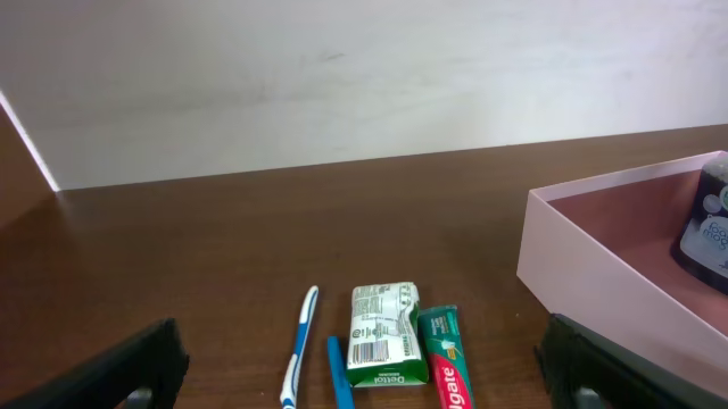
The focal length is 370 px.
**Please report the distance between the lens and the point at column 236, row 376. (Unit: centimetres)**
28

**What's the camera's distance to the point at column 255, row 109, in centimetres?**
58

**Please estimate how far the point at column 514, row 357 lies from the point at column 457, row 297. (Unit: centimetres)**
7

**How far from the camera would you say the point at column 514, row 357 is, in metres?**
0.27

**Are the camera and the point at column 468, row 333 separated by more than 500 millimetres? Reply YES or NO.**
NO

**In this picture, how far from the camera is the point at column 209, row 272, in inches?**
16

